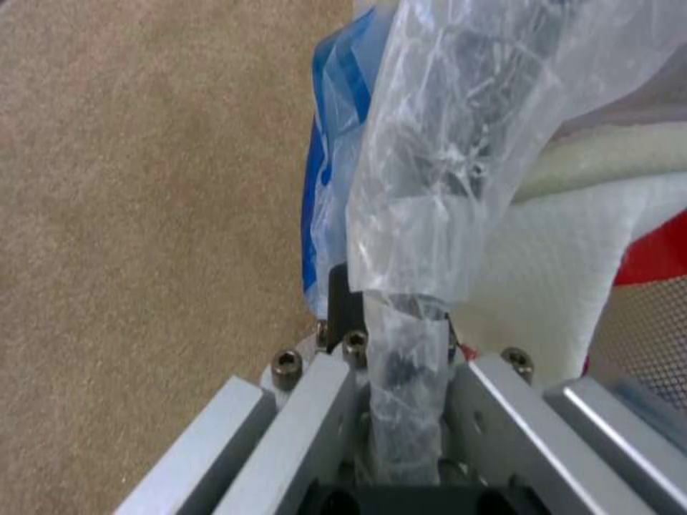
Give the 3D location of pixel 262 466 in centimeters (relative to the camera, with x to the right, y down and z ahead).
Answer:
(-1.5, 2.9, 6.4)

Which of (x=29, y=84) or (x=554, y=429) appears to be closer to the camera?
(x=554, y=429)

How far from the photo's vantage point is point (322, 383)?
83 mm

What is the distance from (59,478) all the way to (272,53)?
0.419 metres

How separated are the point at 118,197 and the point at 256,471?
1.300 ft

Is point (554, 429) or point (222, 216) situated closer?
point (554, 429)

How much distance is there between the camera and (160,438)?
338 millimetres

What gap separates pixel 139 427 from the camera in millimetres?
335

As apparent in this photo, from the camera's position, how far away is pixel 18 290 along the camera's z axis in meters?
0.336

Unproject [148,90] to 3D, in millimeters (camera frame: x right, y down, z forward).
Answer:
(-230, -151, 412)

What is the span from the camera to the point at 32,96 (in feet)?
1.245

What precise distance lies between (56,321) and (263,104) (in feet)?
0.934

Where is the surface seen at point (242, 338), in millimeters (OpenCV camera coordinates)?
(-108, 64, 376)

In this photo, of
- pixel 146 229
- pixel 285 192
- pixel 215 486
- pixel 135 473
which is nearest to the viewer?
pixel 215 486

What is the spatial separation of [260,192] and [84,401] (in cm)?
23.7

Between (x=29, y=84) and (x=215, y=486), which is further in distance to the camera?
(x=29, y=84)

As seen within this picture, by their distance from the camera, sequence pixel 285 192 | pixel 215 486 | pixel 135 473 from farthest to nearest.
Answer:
1. pixel 285 192
2. pixel 135 473
3. pixel 215 486

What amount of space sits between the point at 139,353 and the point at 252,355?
111 mm

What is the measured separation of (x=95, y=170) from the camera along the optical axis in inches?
14.88

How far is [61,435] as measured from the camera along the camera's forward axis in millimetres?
319

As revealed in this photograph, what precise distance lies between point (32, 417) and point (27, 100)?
253 millimetres

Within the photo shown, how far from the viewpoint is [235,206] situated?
0.406m

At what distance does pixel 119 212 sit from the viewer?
374 mm
